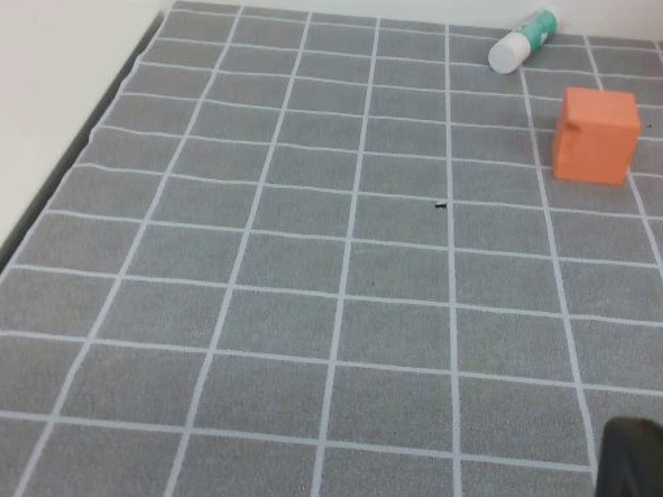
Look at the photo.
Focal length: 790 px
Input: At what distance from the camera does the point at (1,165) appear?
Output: The depth is 41.6 centimetres.
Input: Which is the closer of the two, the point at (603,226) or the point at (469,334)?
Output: Should be the point at (469,334).
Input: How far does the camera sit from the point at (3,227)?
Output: 37.6 centimetres, roughly.
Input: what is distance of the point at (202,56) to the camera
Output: I'd say 51.2 centimetres.
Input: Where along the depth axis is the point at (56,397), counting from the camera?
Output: Roughly 29.6 centimetres.
